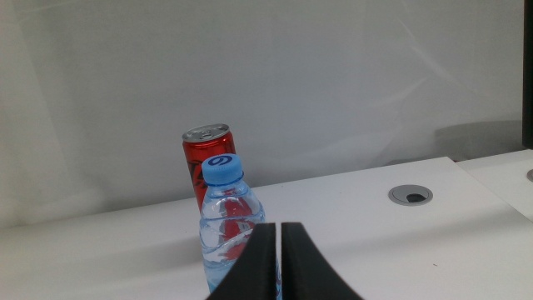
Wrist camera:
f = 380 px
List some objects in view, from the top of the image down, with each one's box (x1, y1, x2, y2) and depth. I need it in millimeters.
1. red soda can: [182, 124, 236, 210]; 406 mm
2. clear plastic water bottle: [200, 154, 265, 292]; 290 mm

